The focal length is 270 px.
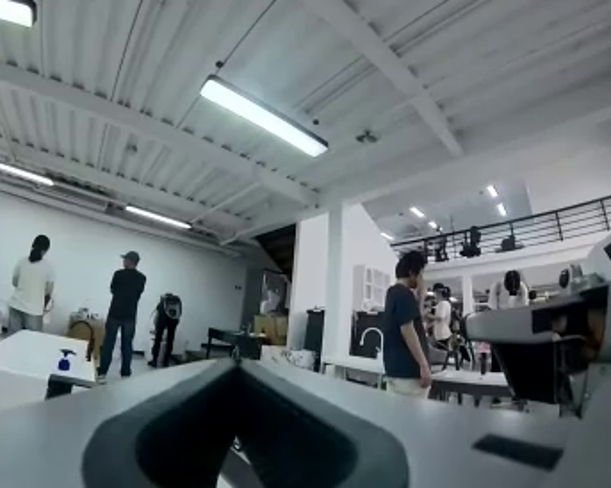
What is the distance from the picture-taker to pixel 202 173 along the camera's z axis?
3334 mm

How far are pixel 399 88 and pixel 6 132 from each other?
4478 mm

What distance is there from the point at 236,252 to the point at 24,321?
3950 mm

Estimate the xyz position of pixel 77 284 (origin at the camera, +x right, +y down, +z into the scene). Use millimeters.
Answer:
(-3725, 737, 3395)

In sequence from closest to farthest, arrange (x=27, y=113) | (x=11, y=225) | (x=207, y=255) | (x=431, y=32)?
(x=431, y=32)
(x=27, y=113)
(x=11, y=225)
(x=207, y=255)

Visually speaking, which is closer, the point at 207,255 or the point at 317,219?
the point at 317,219

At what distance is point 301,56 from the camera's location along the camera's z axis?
1707 mm

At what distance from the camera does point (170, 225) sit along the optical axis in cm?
450.1

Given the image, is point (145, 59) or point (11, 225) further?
point (11, 225)

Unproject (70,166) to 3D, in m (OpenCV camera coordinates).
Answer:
(-3.273, -1.112, 2.753)

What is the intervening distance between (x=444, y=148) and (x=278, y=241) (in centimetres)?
310.8

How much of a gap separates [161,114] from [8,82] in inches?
60.84

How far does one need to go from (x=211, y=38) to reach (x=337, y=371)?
3147 mm

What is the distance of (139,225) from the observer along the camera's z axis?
4.14 metres

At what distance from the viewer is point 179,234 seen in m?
4.56

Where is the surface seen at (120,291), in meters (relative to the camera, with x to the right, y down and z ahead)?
(-2.212, 0.614, 2.716)

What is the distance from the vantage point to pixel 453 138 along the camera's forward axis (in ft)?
7.35

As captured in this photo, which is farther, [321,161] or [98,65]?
[321,161]

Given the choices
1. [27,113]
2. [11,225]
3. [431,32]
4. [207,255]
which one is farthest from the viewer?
[207,255]

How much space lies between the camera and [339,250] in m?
3.20

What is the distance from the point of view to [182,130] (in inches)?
96.20

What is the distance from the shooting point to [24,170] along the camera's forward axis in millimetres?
2366

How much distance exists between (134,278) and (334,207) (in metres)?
2.69
